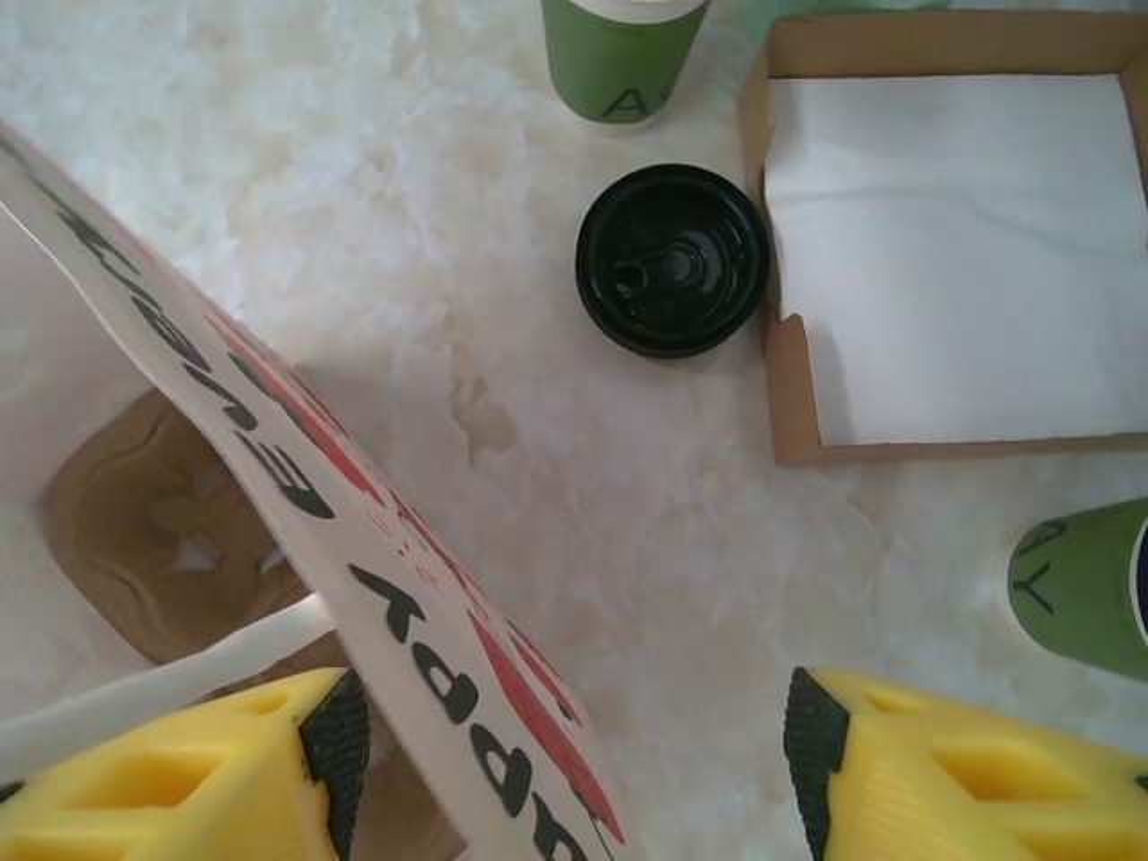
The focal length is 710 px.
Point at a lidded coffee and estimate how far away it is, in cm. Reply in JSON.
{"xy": [673, 260], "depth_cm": 34.3}
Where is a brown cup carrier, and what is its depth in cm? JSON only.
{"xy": [144, 539], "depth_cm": 30.0}
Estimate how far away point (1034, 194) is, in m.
0.36
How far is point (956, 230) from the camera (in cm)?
35.4
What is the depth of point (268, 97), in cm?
37.0
